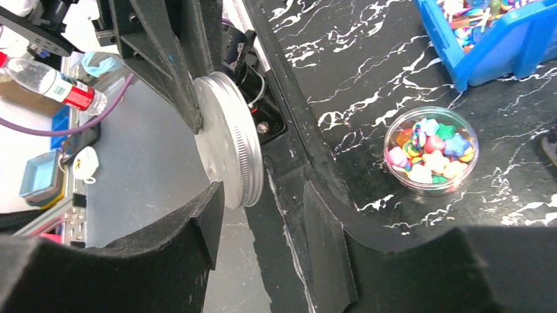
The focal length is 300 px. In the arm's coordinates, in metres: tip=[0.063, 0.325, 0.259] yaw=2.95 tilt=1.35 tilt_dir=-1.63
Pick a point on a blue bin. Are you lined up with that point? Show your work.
Blue bin: at (521, 42)
Going straight down, the gripper lands at: (372, 245)
Offset right in the image: about 0.176 m
Offset up in the image: about 0.157 m
Image right, in the arm's axes = (cos(yaw), sin(yaw)) = (cos(2.95), sin(2.95)) = (-0.982, 0.190)
Image up, in the arm's axes = (-sin(yaw), cos(yaw)) = (-0.190, -0.982)
Move = offset right * image right + offset up * image up = 0.176 * (-0.982, 0.190) + 0.157 * (-0.190, -0.982) = (-0.203, -0.121) m
Target = tip + move = (0.063, 0.325) + (-0.203, -0.121) = (-0.140, 0.204) m
Length of the move = sqrt((-0.203)^2 + (-0.121)^2) = 0.236 m
Lined up (within 0.02 m)? 0.236 >= 0.02, so no
